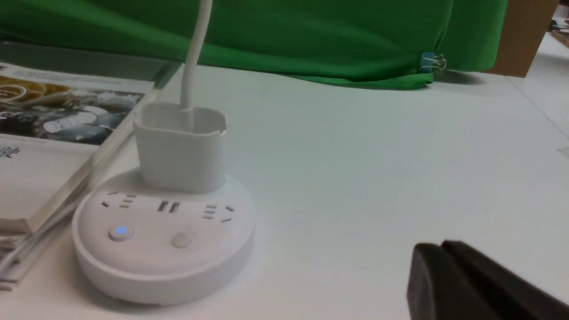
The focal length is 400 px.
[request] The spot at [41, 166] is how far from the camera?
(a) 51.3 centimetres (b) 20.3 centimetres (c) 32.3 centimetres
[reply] c
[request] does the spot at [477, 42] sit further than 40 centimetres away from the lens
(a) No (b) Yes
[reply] b
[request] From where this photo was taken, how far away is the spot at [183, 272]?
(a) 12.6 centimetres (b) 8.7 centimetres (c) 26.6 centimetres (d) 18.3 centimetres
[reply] c
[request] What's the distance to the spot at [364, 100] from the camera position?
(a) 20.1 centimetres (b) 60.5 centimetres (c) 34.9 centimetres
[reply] b
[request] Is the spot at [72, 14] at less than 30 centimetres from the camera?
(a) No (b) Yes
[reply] a
